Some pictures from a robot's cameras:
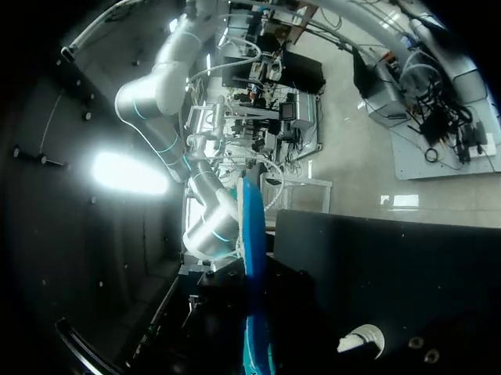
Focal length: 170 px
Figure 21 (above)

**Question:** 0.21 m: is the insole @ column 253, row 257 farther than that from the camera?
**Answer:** no

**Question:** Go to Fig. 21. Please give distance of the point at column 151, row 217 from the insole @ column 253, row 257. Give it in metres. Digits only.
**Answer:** 3.69

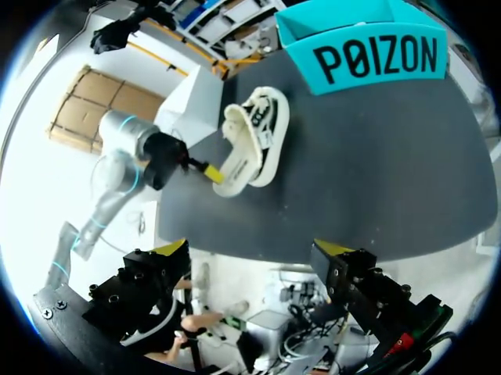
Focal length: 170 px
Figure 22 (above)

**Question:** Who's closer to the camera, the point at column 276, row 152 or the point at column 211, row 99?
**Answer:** point at column 276, row 152

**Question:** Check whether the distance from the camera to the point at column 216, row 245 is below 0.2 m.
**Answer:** no

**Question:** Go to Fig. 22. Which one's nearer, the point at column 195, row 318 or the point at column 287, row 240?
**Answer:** point at column 287, row 240

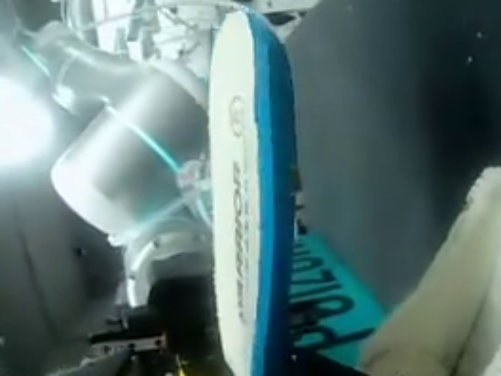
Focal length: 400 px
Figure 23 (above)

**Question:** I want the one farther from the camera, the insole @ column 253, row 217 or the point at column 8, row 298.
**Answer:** point at column 8, row 298

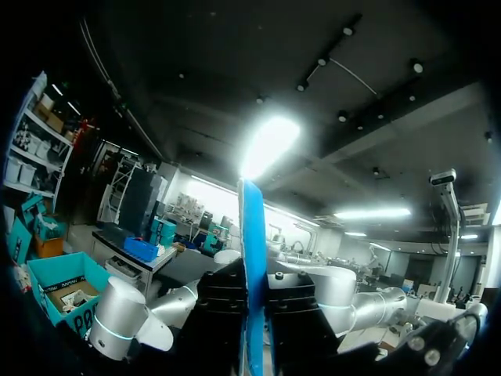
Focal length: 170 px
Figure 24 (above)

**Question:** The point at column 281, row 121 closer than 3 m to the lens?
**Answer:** yes

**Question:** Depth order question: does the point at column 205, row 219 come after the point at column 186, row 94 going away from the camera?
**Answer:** yes

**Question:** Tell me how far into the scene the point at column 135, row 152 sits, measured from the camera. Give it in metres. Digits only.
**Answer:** 3.54

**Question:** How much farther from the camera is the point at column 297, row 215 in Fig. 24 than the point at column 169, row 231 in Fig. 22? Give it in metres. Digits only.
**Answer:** 3.86

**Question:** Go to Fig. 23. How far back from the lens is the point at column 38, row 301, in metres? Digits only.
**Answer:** 3.01

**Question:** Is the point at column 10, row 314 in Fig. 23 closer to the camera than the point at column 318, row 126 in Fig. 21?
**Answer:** no

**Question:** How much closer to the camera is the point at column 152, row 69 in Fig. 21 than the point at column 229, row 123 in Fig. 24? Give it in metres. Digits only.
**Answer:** 2.15

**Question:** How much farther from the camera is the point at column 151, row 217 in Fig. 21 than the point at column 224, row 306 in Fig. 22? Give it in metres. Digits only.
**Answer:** 1.74

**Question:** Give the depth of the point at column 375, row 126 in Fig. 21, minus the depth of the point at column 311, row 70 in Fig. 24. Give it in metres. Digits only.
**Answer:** -0.34

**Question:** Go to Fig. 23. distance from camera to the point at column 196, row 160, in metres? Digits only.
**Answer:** 0.38

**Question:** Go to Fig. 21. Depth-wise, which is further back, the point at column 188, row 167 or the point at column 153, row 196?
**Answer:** point at column 153, row 196

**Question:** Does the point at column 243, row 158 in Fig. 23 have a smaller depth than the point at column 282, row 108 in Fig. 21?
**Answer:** yes

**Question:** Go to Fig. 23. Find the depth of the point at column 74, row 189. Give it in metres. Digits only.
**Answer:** 0.34

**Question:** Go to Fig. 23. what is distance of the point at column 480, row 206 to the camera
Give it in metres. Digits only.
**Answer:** 0.16

